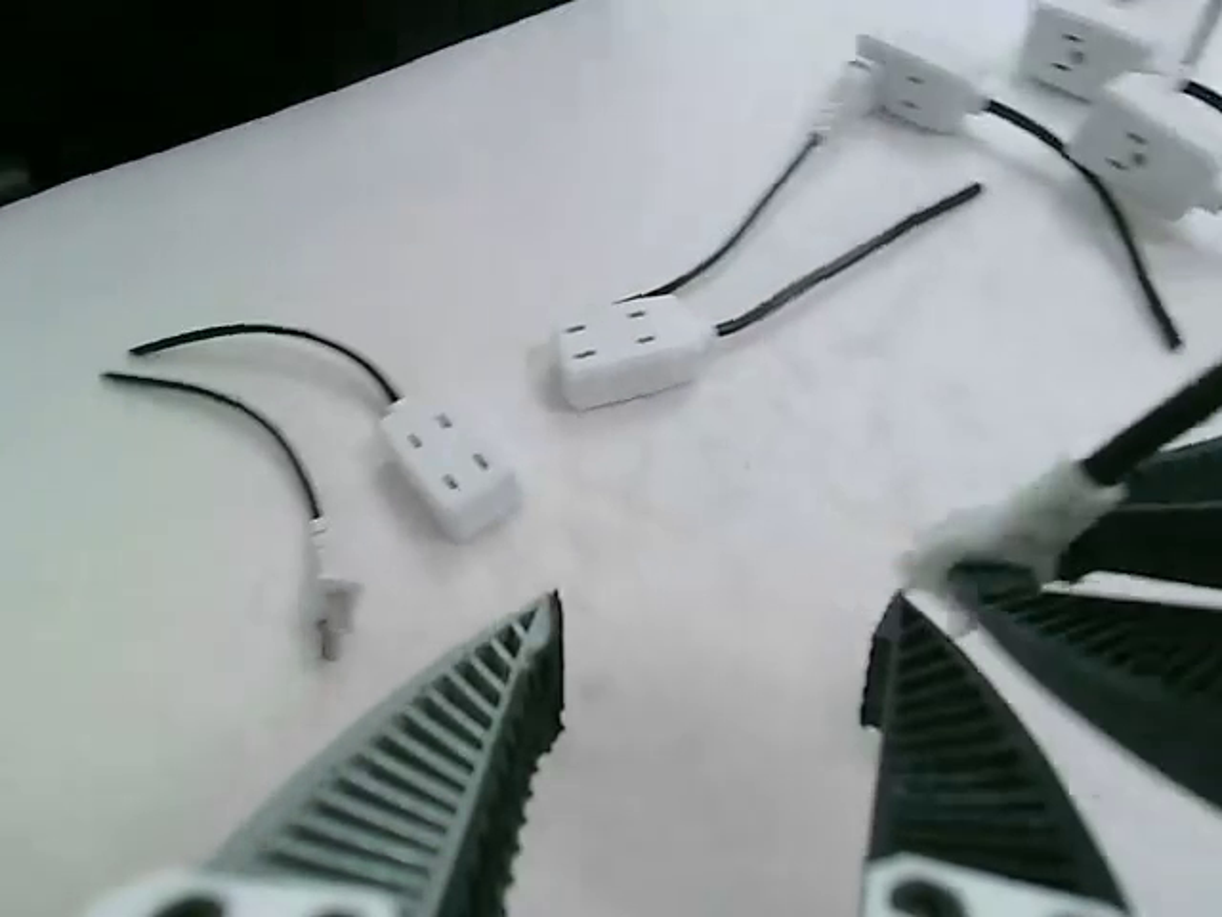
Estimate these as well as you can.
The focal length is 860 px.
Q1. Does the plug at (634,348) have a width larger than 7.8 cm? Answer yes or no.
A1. No.

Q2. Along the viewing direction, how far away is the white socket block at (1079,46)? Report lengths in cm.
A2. About 34.6 cm.

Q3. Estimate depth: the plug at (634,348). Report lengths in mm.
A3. About 295 mm.

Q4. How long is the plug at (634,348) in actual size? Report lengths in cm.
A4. About 5.6 cm.

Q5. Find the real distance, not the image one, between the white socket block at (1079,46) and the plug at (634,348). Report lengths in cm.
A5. About 22.6 cm.

